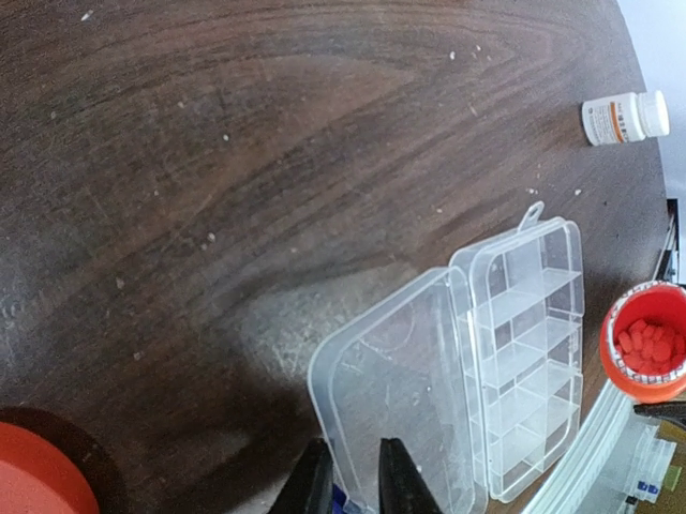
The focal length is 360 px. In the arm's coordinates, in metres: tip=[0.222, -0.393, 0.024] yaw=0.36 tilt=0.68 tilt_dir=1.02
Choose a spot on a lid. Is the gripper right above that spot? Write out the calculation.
Lid: at (461, 368)
Spot straight below the gripper: (329, 433)
Error right in the image ≈ 0.054 m
Error up in the image ≈ 0.014 m
Image right, in the arm's axes = (cos(yaw), sin(yaw)) = (cos(0.36), sin(0.36)) = (0.936, 0.352)
Image up, in the arm's axes = (-sin(yaw), cos(yaw)) = (-0.352, 0.936)
Move = error right × image right + error up × image up = 0.054 × (0.936, 0.352) + 0.014 × (-0.352, 0.936) = (0.046, 0.032) m
New position = tip + move = (0.222, -0.393) + (0.046, 0.032) = (0.268, -0.361) m
Length of the move = √(0.046² + 0.032²) = 0.056 m
Lined up (within 0.02 m)? 0.056 ≥ 0.02, so no
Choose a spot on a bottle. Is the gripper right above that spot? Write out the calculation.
Bottle: at (629, 117)
Spot straight below the gripper: (329, 433)
Error right in the image ≈ 0.189 m
Error up in the image ≈ 0.147 m
Image right, in the arm's axes = (cos(yaw), sin(yaw)) = (cos(0.36), sin(0.36)) = (0.936, 0.352)
Image up, in the arm's axes = (-sin(yaw), cos(yaw)) = (-0.352, 0.936)
Move = error right × image right + error up × image up = 0.189 × (0.936, 0.352) + 0.147 × (-0.352, 0.936) = (0.125, 0.204) m
New position = tip + move = (0.222, -0.393) + (0.125, 0.204) = (0.347, -0.189) m
Length of the move = √(0.125² + 0.204²) = 0.239 m
Lined up (within 0.02 m)? 0.239 ≥ 0.02, so no
